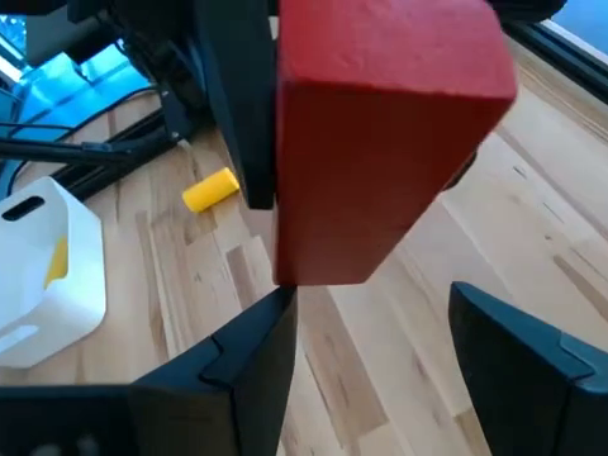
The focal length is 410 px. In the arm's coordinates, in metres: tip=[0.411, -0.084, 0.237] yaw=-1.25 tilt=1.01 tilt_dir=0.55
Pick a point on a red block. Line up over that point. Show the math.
Red block: at (397, 86)
Where the gripper would land: (377, 299)
Error right in the image ~ 0.021 m
Error up in the image ~ -0.005 m (measured parallel to the ground, though from here the point appears above the landing spot)
Image right, in the arm's axes = (cos(yaw), sin(yaw)) = (cos(-1.25), sin(-1.25)) = (0.315, -0.949)
Image up, in the arm's axes = (-sin(yaw), cos(yaw)) = (0.949, 0.315)
Move = error right * image right + error up * image up = 0.021 * (0.315, -0.949) + (-0.005) * (0.949, 0.315) = (0.002, -0.022) m
Target = tip + move = (0.411, -0.084) + (0.002, -0.022) = (0.413, -0.106) m
Distance to move = sqrt(0.002**2 + (-0.022)**2) = 0.022 m
Lined up before the move (within 0.02 m)? 0.022 >= 0.02, so no
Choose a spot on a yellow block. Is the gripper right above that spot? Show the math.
Yellow block: at (219, 185)
Where the gripper would land: (377, 299)
Error right in the image ~ -0.231 m
Error up in the image ~ 0.271 m
Image right, in the arm's axes = (cos(yaw), sin(yaw)) = (cos(-1.25), sin(-1.25)) = (0.315, -0.949)
Image up, in the arm's axes = (-sin(yaw), cos(yaw)) = (0.949, 0.315)
Move = error right * image right + error up * image up = -0.231 * (0.315, -0.949) + 0.271 * (0.949, 0.315) = (0.184, 0.305) m
Target = tip + move = (0.411, -0.084) + (0.184, 0.305) = (0.595, 0.221) m
Distance to move = sqrt(0.184**2 + 0.305**2) = 0.356 m
Lined up (within 0.02 m)? 0.356 >= 0.02, so no
